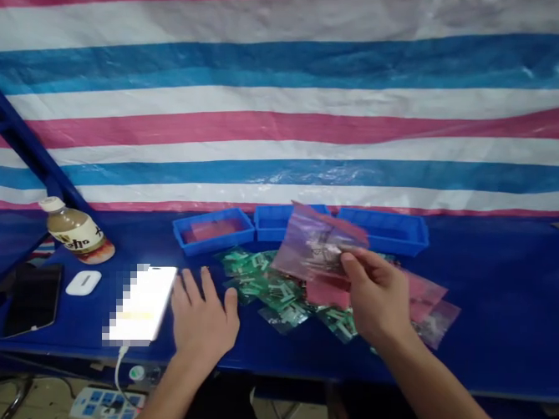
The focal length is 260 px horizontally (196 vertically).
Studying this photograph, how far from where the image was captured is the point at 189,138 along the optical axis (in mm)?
522

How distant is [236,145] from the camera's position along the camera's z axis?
1.818 feet

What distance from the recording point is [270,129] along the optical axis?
53.3 centimetres

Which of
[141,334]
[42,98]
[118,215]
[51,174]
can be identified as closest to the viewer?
[141,334]

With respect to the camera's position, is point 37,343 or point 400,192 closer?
point 37,343

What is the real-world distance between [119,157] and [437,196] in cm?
68.7

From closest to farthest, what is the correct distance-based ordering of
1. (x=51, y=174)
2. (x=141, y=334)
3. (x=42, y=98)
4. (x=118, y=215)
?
(x=141, y=334) < (x=42, y=98) < (x=51, y=174) < (x=118, y=215)

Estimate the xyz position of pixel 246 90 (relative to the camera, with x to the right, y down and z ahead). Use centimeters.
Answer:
(-6.0, -26.9, 46.6)

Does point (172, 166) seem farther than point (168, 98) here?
Yes

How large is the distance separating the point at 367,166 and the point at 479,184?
21.4cm

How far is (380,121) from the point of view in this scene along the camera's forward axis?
50.4cm

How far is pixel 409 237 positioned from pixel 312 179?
246 mm

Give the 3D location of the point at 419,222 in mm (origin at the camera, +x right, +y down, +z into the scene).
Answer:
(252, 35, 544)

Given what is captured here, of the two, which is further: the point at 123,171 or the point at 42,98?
the point at 123,171

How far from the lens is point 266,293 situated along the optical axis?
0.416m

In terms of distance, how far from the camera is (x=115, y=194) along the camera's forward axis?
1.866 ft

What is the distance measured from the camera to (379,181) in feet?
2.058

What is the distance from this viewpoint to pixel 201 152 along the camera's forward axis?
553 mm

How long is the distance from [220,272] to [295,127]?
1.263 ft

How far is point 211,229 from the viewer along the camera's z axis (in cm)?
52.9

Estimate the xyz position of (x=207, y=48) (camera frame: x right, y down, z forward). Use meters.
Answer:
(-0.112, -0.324, 0.408)

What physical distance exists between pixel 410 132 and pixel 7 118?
703 millimetres

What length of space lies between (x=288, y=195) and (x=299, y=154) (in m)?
0.121
